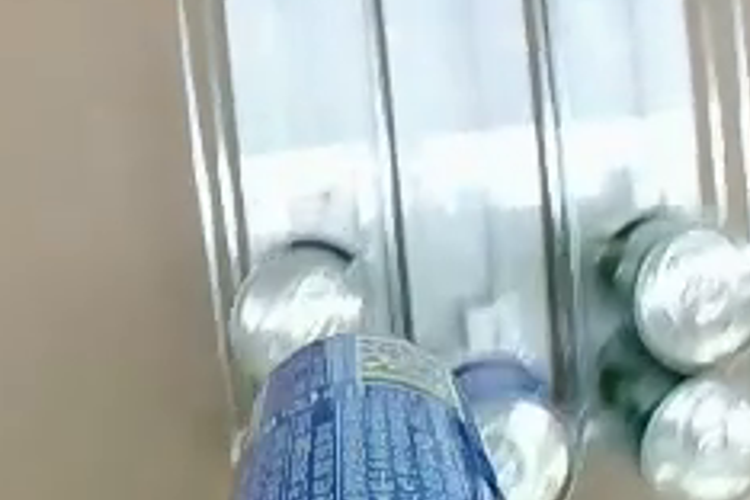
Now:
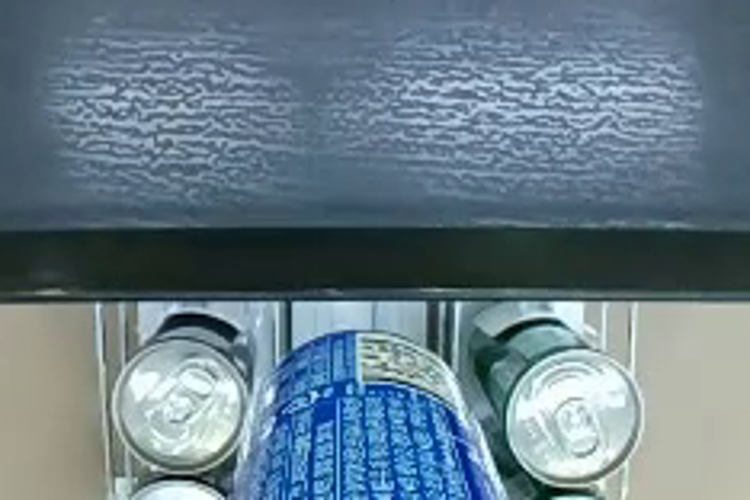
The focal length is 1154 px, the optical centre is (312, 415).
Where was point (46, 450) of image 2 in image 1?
[164, 409]
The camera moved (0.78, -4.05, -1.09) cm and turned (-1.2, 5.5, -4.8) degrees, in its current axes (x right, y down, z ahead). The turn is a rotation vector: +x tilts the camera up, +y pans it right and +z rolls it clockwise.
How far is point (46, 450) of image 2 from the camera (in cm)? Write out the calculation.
Match in image 1: (164, 409)
Lens distortion: small
Without the rotation = (164, 409) rotated by (1.2, -5.5, 4.8) degrees = (52, 367)
Disparity in y = 367 - 450 = -83 px
Pixels from centre = 367 - 415 = -48 px
Depth = (focal length * move down - pixels from centre * move ahead) / disparity = (1154 * (-4.05) - (-48) * (-1.09)) / (-83) = (-4673.7 - 52.32) / (-83) = -4726.02 / (-83) = 56.9 cm
